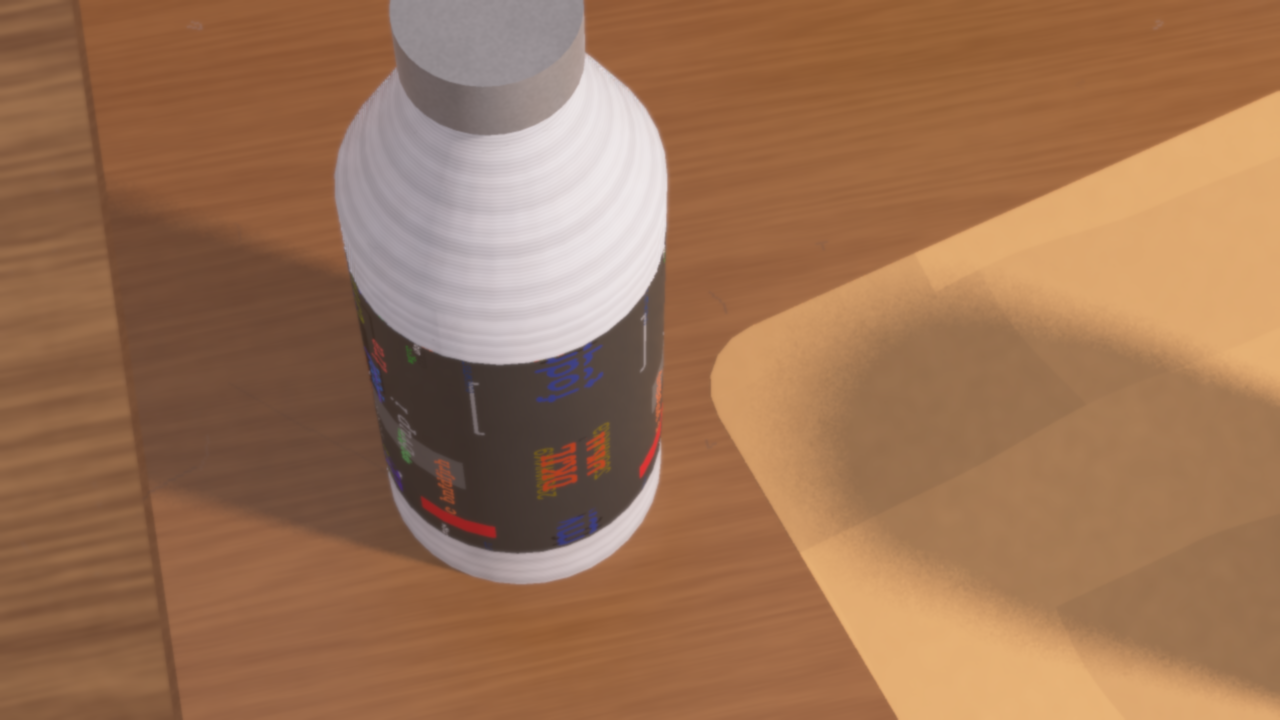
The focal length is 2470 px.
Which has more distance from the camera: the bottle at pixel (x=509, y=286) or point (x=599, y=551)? point (x=599, y=551)
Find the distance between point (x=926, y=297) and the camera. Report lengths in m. 0.534
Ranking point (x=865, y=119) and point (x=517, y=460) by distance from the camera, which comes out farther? point (x=865, y=119)
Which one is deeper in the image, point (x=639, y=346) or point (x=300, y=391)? point (x=300, y=391)
